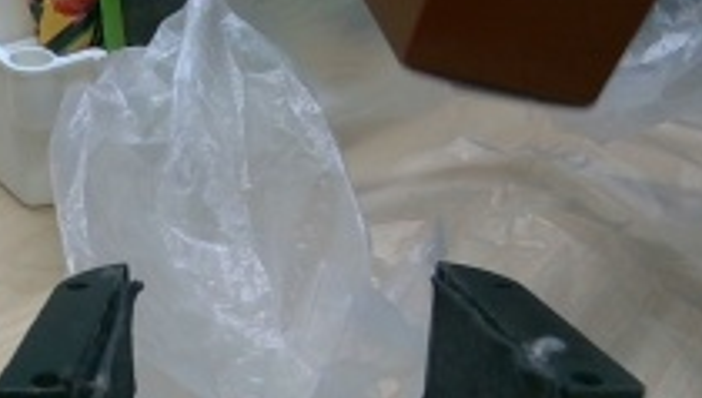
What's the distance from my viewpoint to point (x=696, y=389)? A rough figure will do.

Roughly 0.27 m.

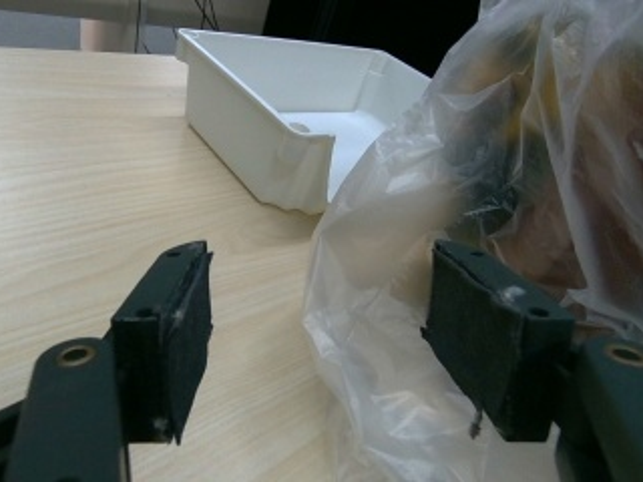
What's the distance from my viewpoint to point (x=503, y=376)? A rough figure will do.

Roughly 0.08 m.

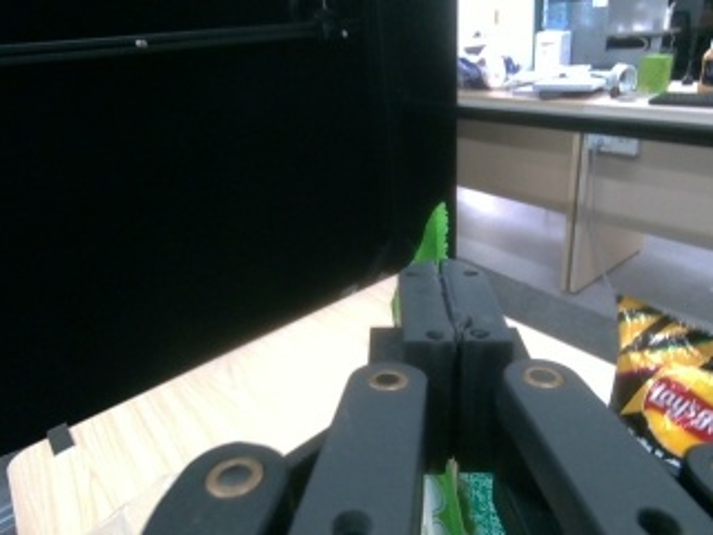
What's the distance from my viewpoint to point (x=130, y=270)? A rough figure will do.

Roughly 1.33 m.

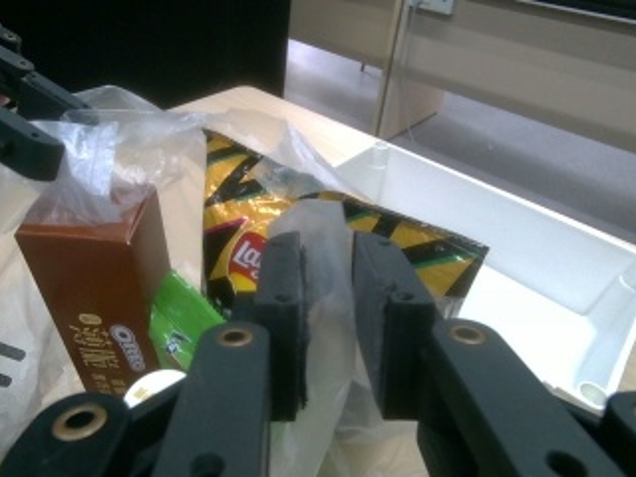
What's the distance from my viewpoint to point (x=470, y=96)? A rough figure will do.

Roughly 1.69 m.

